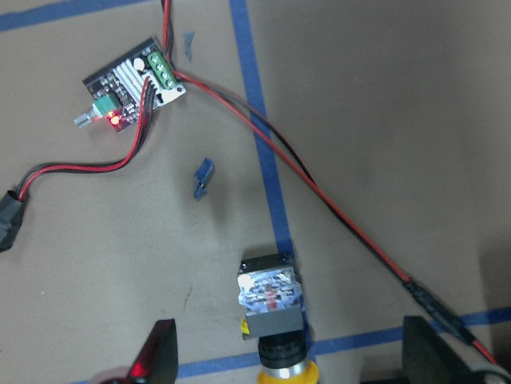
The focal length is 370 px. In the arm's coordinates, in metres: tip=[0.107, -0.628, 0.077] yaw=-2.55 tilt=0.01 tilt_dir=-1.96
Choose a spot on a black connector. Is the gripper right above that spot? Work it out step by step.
Black connector: pixel (11, 208)
Spot straight below the gripper: (279, 283)
Error right in the image ≈ -0.160 m
Error up in the image ≈ 0.045 m
Image right, in the arm's axes = (cos(yaw), sin(yaw)) = (cos(-2.55), sin(-2.55)) = (-0.830, -0.558)
Image up, in the arm's axes = (-sin(yaw), cos(yaw)) = (0.558, -0.830)
Move = error right · image right + error up · image up = -0.160 · (-0.830, -0.558) + 0.045 · (0.558, -0.830) = (0.158, 0.052) m
Goal = tip + move = (0.107, -0.628) + (0.158, 0.052) = (0.265, -0.576) m
Distance to move = √(0.158² + 0.052²) = 0.166 m
Lined up (within 0.02 m)? 0.166 ≥ 0.02, so no
